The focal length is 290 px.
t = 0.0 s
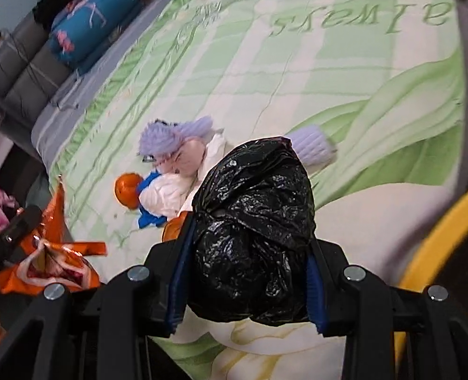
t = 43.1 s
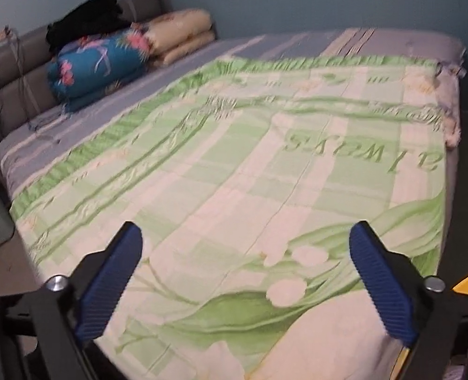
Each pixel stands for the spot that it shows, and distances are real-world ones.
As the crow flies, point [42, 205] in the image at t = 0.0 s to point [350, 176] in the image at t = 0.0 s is 178.2cm.
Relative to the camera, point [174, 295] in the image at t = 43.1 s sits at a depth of 39.6cm.
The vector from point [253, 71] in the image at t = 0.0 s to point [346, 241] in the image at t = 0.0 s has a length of 33.9cm.
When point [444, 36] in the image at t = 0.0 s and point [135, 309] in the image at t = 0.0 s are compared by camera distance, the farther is point [444, 36] in the image at t = 0.0 s.
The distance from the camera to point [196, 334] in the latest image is 33.5cm.
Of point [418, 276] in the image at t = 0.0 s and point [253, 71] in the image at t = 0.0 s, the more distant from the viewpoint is point [253, 71] in the image at t = 0.0 s.
